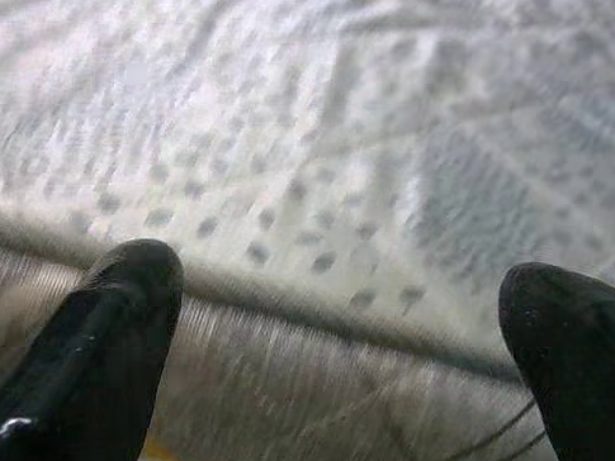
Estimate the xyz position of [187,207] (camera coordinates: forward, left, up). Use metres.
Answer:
(0.189, 0.043, 0.008)

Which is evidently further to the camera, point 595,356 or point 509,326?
point 509,326

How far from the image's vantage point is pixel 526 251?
0.21m

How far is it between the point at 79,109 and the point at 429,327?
16.4 centimetres

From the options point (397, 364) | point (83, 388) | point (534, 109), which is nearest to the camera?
point (83, 388)

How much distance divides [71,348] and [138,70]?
0.691ft

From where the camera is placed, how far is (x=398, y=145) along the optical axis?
0.25 meters

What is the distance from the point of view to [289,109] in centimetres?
25.2

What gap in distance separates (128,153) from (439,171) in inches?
5.35

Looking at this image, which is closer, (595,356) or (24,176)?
(595,356)

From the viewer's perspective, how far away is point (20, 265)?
158 millimetres

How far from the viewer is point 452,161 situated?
9.86 inches

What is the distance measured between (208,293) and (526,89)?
0.871 feet

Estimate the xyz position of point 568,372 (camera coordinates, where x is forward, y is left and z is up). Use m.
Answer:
(0.078, -0.040, -0.022)

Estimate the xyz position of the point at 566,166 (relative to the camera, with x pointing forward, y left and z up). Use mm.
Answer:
(273, -137, 34)

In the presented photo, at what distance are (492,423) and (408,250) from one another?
68 millimetres

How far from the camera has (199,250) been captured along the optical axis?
0.575ft

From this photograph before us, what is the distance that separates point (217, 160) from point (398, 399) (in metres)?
0.12

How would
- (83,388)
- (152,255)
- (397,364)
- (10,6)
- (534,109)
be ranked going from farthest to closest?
1. (534,109)
2. (10,6)
3. (397,364)
4. (152,255)
5. (83,388)

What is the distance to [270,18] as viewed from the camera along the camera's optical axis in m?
0.32

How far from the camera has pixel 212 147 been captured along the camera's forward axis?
8.55 inches

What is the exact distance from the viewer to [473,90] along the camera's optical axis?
313 millimetres

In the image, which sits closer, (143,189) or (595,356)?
(595,356)
